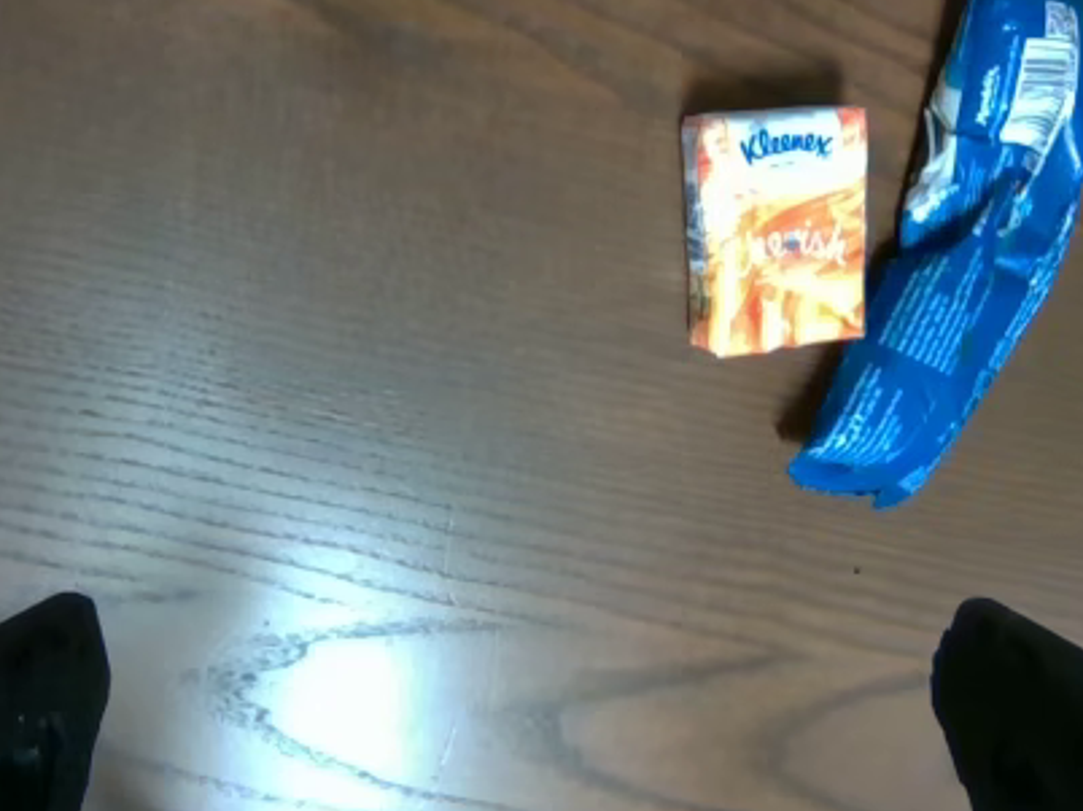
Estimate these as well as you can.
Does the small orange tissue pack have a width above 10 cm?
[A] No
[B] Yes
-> [A] No
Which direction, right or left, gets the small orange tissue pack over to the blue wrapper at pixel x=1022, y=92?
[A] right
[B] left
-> [A] right
